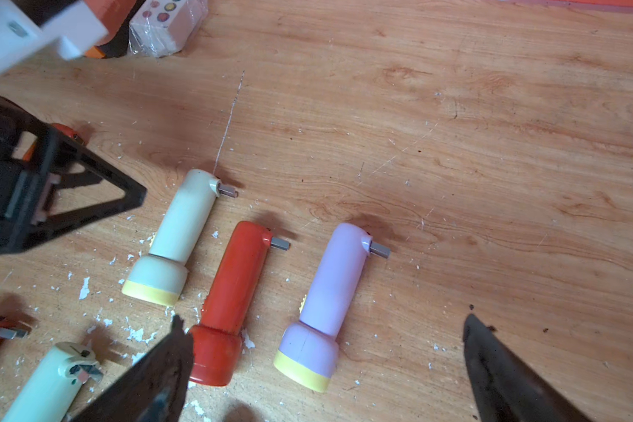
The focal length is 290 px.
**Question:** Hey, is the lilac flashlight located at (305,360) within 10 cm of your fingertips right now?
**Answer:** no

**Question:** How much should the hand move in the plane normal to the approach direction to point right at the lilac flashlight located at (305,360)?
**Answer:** Shift 1.7 cm left and 11.8 cm down.

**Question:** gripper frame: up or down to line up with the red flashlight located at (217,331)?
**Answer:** The gripper should go down.

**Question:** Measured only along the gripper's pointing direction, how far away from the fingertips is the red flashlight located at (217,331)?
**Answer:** Estimated 9.4 cm.

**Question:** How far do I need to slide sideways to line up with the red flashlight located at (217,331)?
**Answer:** Around 9.0 cm left.

